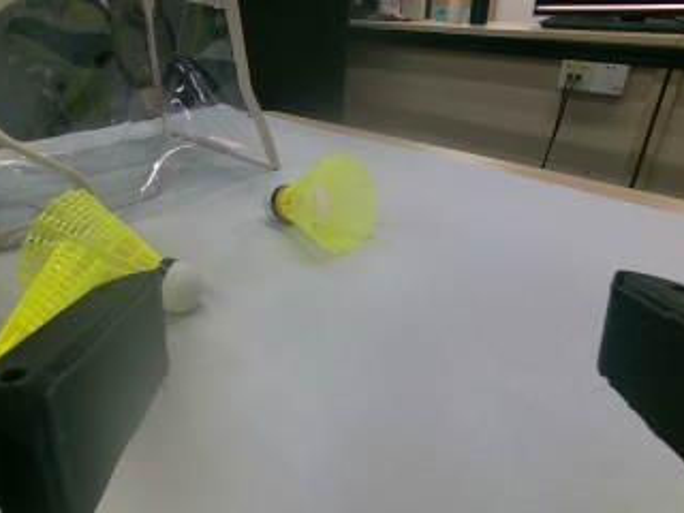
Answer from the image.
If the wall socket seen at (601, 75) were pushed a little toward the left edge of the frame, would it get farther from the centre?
no
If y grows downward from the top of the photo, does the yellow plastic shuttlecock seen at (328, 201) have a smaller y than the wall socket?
no
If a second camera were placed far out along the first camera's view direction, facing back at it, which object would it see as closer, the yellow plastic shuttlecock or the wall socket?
the wall socket
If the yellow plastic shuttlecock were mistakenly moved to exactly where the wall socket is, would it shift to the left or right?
right
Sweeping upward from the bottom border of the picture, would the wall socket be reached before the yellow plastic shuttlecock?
no
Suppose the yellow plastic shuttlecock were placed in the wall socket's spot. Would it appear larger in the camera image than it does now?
no
